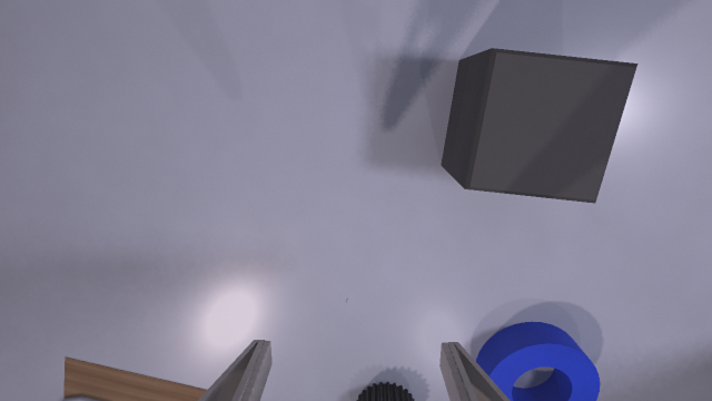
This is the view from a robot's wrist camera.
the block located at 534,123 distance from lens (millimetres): 128
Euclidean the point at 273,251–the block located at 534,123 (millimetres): 141
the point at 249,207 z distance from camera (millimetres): 193
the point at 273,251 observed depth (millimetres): 199
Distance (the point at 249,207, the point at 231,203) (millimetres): 10
